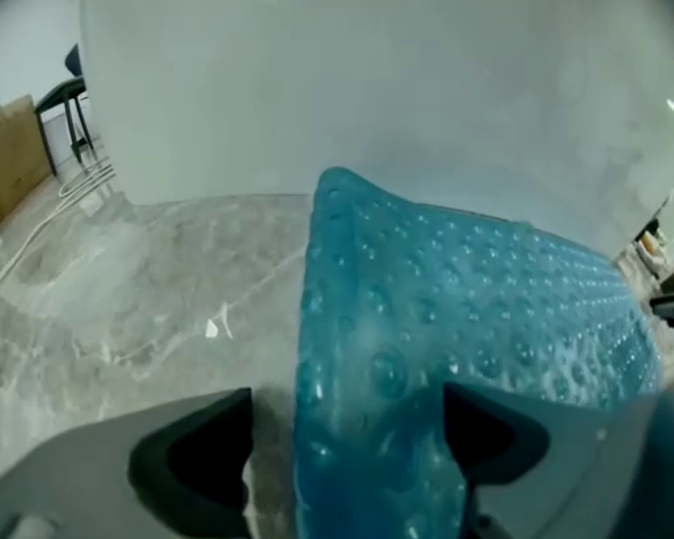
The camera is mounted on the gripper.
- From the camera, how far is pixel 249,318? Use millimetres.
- That's 132 millimetres.
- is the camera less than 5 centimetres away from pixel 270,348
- No
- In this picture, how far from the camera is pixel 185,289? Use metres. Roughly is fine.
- About 0.14 metres from the camera.
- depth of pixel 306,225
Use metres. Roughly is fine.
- Maybe 0.20 metres.
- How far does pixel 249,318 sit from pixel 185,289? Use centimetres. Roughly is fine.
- The distance is about 6 centimetres.
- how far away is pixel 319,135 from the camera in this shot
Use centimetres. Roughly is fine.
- Roughly 17 centimetres from the viewpoint.
